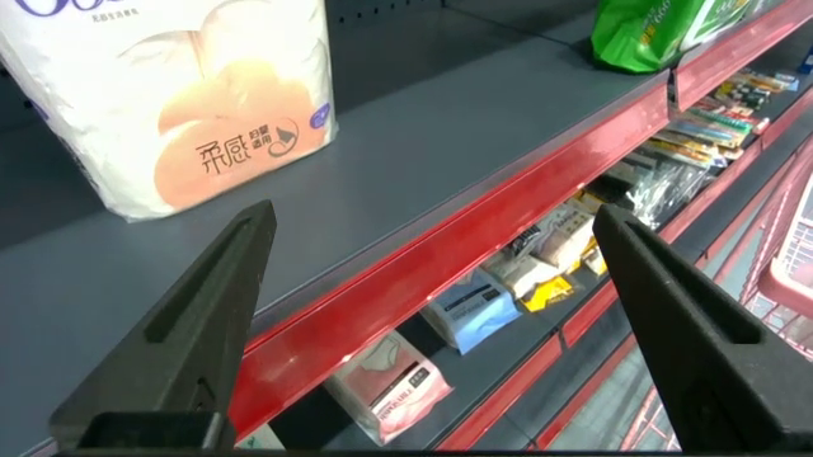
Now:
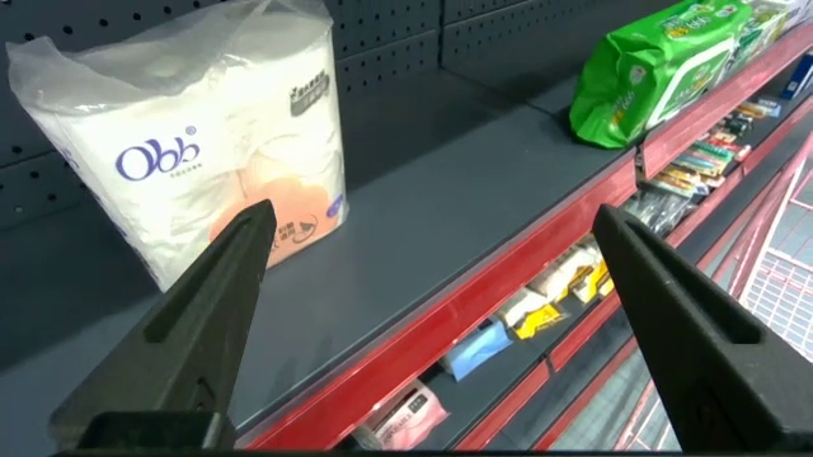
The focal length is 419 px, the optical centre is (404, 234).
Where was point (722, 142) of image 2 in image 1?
[739, 116]
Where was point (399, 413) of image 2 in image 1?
[399, 387]
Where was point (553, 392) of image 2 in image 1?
[563, 372]
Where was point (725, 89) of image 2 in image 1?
[764, 21]
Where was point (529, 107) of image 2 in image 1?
[543, 38]
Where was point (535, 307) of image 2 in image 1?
[545, 279]
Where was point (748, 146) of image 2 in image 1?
[767, 119]
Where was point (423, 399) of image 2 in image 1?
[425, 372]
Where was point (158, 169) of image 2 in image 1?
[72, 4]
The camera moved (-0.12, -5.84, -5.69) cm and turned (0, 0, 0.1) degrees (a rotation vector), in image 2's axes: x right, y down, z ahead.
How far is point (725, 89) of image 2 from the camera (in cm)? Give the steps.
In image 1: (764, 21)
Lens distortion: small
Corrected for the turn = (764, 21) rotated by (0, 0, -0.1) degrees = (764, 20)
Disparity in y = 20 - 89 = -69 px
Pixels from centre = 20 - 234 = -214 px
Depth = (focal length · move down - pixels from centre · move ahead) / disparity = (419 · (-5.84) - (-214) · (-5.69)) / (-69) = (-2446.96 - 1217.66) / (-69) = -3664.62 / (-69) = 53.1 cm
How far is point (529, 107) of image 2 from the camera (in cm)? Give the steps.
In image 1: (543, 38)
Lens distortion: small
Corrected for the turn = (543, 38) rotated by (0, 0, -0.1) degrees = (543, 38)
Disparity in y = 38 - 107 = -69 px
Pixels from centre = 38 - 234 = -196 px
Depth = (focal length · move down - pixels from centre · move ahead) / disparity = (419 · (-5.84) - (-196) · (-5.69)) / (-69) = (-2446.96 - 1115.24) / (-69) = -3562.2 / (-69) = 51.6 cm
